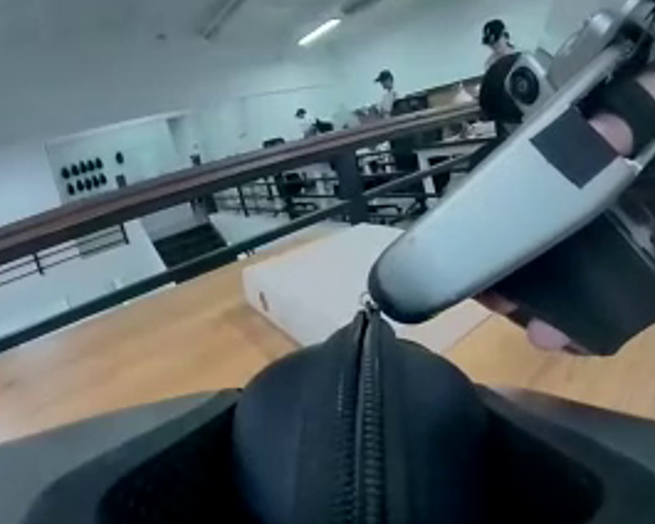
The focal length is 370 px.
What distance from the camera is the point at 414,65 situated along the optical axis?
4.63 m

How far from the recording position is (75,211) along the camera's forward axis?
0.74 m

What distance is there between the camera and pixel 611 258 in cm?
10.2

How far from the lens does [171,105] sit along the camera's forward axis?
5.04 meters

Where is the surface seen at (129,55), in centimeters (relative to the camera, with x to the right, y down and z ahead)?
(-280.1, -277.6, 440.3)

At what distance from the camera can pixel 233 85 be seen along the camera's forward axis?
5.36m

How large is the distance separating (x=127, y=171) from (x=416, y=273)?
626.3cm

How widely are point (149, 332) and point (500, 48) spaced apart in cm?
280.1

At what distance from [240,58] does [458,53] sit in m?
3.33

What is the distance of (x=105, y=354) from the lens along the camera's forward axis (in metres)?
0.54

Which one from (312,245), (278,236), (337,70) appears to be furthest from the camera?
(337,70)

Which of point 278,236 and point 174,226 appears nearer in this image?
point 278,236

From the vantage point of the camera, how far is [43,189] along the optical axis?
14.713 ft

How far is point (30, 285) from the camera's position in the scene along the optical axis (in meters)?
4.34

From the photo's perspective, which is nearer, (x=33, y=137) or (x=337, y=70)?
(x=33, y=137)

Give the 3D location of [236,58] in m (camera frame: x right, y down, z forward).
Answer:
(-1.480, -3.159, 5.263)

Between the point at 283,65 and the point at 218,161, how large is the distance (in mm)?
5461
